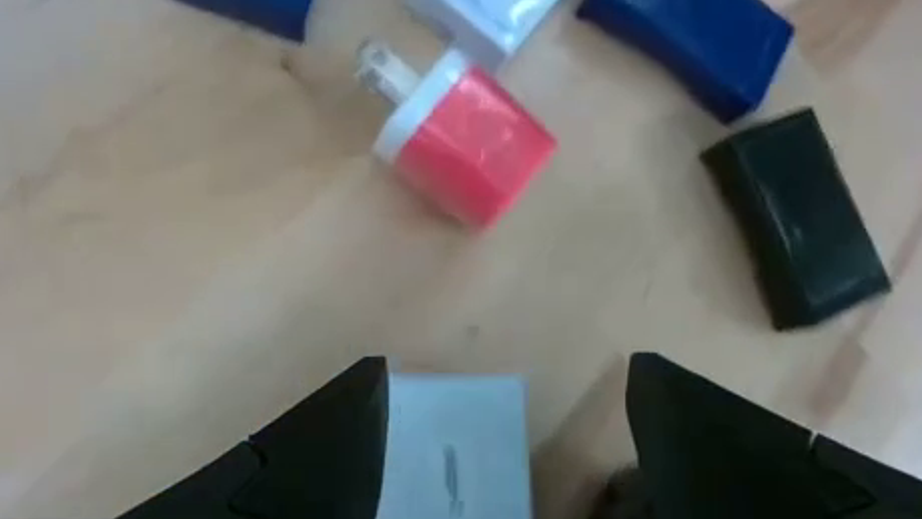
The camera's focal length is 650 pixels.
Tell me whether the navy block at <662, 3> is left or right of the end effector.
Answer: Right
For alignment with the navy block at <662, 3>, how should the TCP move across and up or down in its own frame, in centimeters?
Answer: 4.9 centimeters to the right; 6.6 centimeters up
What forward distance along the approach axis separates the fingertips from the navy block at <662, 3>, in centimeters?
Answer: Roughly 11.5 centimeters
